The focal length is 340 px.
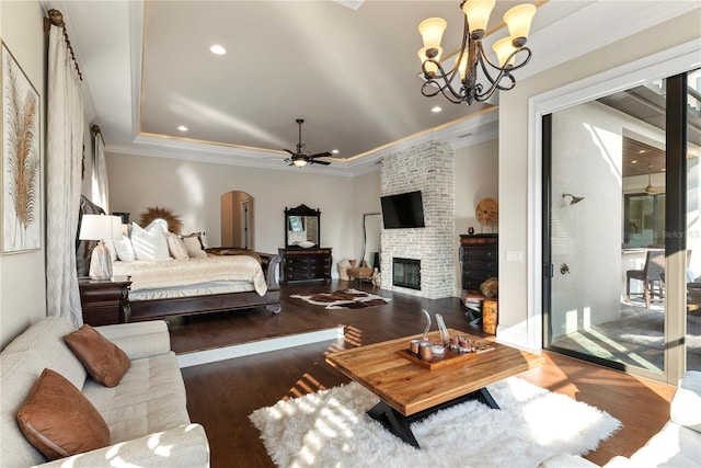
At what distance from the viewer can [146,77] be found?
4.17 metres

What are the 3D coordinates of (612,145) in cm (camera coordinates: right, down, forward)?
(251, -85, 326)

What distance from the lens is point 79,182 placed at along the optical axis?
9.33 ft

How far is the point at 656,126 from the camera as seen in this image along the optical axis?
286cm

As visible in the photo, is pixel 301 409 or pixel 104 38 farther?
pixel 104 38

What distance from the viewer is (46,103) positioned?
7.62 ft

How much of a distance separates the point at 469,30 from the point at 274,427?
285 cm

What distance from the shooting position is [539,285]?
354 cm

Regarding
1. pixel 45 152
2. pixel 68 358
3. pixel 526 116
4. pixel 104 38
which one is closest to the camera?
pixel 68 358

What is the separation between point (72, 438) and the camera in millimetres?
1134

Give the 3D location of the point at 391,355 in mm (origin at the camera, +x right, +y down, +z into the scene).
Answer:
(283, 837, 2348)

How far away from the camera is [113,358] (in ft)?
6.59

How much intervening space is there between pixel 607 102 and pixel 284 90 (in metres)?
3.63

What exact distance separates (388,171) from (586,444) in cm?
625

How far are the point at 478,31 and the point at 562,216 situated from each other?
2.26 metres

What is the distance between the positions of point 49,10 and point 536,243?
4.51 m

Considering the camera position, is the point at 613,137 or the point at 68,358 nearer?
the point at 68,358

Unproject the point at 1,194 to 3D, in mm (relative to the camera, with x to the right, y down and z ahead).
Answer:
(-1562, -177, 1527)

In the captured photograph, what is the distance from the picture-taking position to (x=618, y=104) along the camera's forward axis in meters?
3.13

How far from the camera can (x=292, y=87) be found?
176 inches

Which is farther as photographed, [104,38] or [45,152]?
[104,38]

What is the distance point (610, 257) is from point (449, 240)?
11.7ft

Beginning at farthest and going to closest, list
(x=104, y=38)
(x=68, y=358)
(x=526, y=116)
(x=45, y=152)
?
1. (x=526, y=116)
2. (x=104, y=38)
3. (x=45, y=152)
4. (x=68, y=358)
